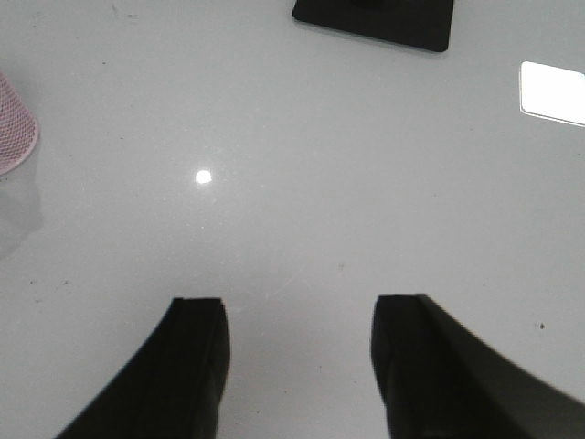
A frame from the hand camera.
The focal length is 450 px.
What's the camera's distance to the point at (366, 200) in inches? 14.6 inches
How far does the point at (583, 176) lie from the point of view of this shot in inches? 15.6 inches
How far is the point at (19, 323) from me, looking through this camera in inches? 12.1 inches
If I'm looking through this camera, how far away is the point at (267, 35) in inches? 18.0 inches
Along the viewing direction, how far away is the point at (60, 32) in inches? 17.4 inches
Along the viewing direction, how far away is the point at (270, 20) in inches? 18.5 inches
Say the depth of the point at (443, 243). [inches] 14.0 inches
